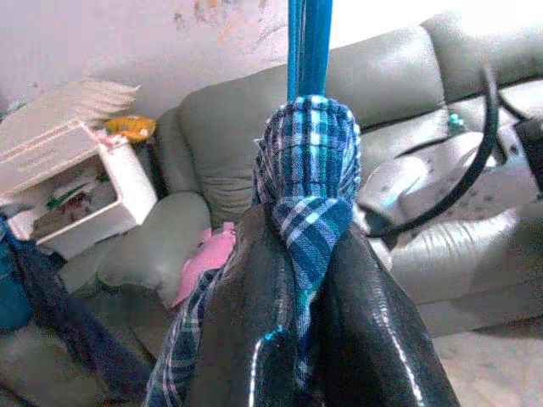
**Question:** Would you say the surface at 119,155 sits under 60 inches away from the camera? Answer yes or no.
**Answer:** yes

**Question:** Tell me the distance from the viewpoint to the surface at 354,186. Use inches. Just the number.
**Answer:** 3.5

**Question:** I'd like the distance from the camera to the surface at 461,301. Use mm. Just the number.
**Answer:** 964

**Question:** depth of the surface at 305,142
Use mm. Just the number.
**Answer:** 77

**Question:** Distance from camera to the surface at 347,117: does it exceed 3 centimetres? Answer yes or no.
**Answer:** yes

